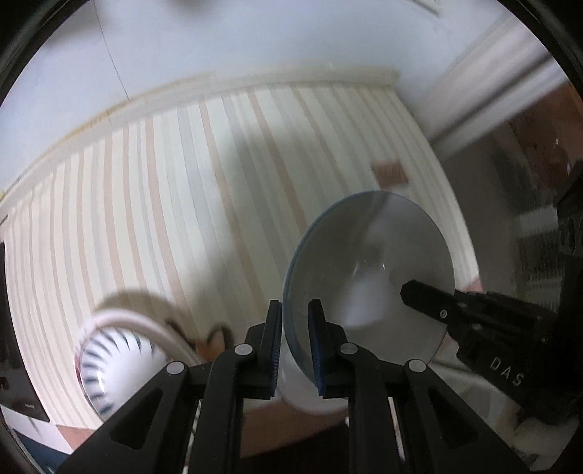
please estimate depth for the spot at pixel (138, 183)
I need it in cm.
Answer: 24.4 cm
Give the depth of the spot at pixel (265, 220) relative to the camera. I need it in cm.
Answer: 27.6 cm
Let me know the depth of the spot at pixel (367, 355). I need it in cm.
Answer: 7.0 cm
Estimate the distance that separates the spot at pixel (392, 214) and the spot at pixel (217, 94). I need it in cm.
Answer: 34.7 cm
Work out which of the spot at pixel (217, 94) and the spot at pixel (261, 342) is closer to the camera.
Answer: The spot at pixel (261, 342)
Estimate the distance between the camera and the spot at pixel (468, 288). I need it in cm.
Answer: 34.1 cm
